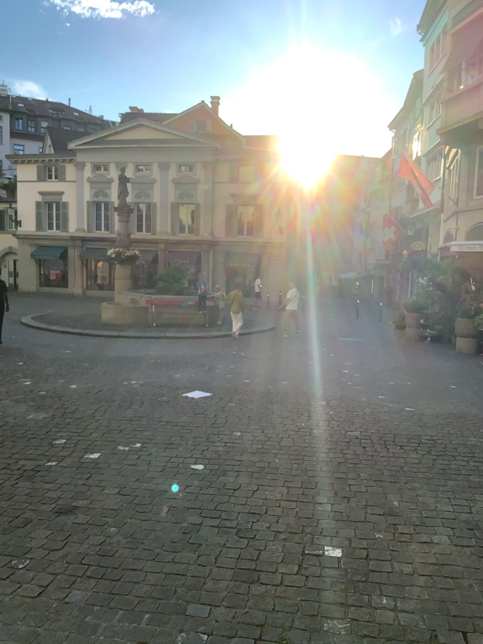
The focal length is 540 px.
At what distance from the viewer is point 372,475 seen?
3.77 meters

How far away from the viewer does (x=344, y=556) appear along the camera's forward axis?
8.77 feet

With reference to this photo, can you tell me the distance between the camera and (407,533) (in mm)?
2926

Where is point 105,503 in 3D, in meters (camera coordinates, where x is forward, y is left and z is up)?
(3.27, 0.82, -1.14)

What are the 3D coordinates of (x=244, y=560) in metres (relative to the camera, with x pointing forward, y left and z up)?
(2.61, -0.02, -1.19)

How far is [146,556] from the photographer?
2.65 meters

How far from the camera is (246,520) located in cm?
304

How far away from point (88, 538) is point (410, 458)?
2.47 meters

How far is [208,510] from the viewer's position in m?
3.17

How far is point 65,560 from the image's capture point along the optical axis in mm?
2605

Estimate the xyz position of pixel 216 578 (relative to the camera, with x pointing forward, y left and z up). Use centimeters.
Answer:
(246, 11, -120)

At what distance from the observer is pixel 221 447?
4.35 meters

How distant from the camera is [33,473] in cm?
377

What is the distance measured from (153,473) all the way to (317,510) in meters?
1.21
